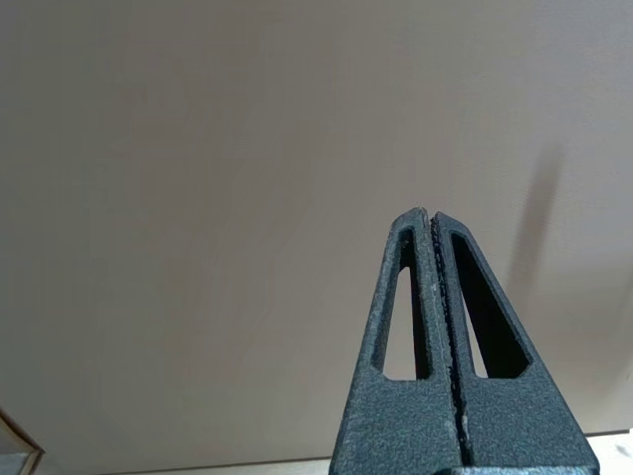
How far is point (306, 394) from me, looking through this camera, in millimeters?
700mm
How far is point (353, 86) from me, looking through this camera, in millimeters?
423mm
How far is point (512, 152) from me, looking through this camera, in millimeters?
454mm
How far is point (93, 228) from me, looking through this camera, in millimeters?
531mm
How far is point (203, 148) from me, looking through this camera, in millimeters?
468mm
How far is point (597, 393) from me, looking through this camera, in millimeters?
692mm
